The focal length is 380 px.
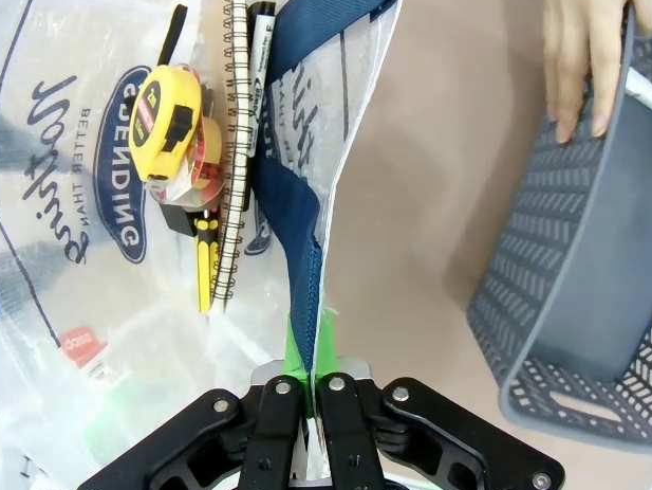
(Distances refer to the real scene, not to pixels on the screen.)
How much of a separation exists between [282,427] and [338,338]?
26.6 centimetres

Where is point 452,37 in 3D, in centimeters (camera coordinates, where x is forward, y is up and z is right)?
(28.8, 18.1, 11.1)

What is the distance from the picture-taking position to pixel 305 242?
13.4cm

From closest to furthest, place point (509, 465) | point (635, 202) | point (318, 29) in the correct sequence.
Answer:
point (509, 465) < point (318, 29) < point (635, 202)

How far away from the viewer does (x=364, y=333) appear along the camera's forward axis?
34.4 cm

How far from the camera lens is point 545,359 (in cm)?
32.2

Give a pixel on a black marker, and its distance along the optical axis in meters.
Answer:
(262, 35), 0.167 meters

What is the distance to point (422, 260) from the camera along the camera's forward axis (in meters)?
0.325

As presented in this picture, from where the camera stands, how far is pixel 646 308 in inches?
11.70

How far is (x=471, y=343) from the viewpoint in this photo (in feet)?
1.083

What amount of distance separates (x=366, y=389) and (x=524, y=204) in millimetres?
224

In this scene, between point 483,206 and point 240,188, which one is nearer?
point 240,188

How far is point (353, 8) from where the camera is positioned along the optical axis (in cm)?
12.4

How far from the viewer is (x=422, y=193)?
31.6 centimetres

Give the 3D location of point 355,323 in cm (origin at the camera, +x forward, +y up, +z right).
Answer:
(34.3, -7.1, 2.7)

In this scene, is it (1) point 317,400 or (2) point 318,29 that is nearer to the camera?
(1) point 317,400

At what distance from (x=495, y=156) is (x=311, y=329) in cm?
25.8

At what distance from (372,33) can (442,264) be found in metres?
0.240
